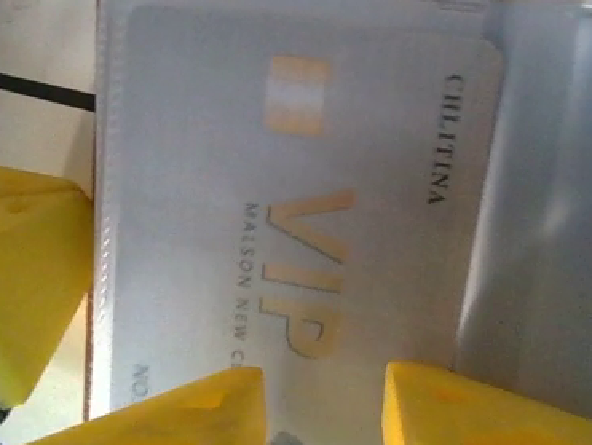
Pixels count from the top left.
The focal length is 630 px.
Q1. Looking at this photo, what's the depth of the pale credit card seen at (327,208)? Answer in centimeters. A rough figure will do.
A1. About 9 centimeters.

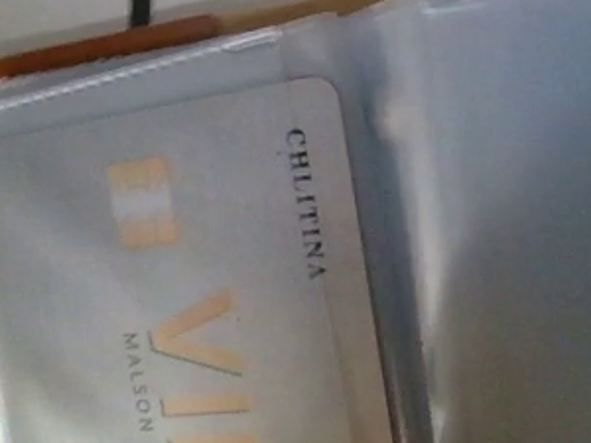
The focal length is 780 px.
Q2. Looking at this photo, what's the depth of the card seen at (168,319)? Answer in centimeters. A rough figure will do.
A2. About 10 centimeters.

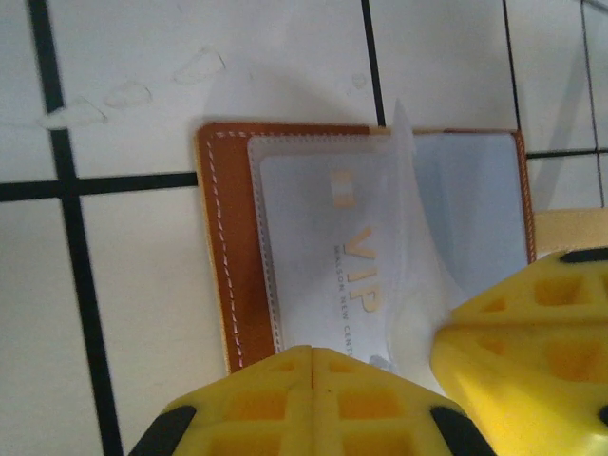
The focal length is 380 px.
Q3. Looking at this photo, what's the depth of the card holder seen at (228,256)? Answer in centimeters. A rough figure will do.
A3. About 10 centimeters.

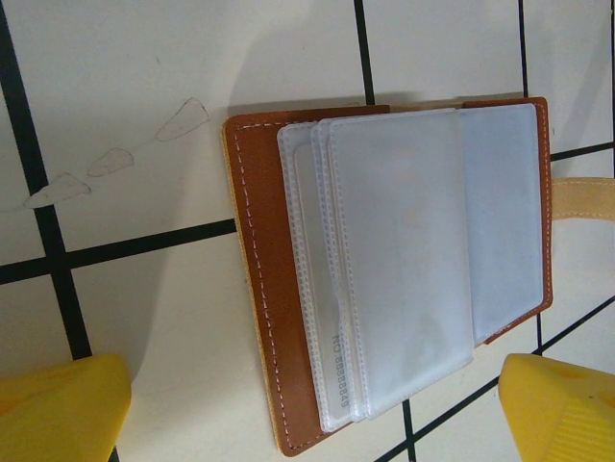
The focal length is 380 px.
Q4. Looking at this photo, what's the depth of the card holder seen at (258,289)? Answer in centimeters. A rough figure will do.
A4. About 11 centimeters.

